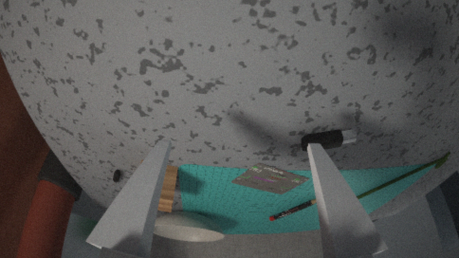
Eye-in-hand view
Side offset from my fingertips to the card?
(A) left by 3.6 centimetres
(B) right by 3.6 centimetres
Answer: B
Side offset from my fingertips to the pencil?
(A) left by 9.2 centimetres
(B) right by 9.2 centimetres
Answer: B
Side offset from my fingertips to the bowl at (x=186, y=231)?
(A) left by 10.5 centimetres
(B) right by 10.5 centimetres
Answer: A
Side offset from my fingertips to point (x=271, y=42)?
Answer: Right by 1.8 centimetres
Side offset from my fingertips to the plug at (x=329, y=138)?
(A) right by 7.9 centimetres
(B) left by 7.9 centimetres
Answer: A
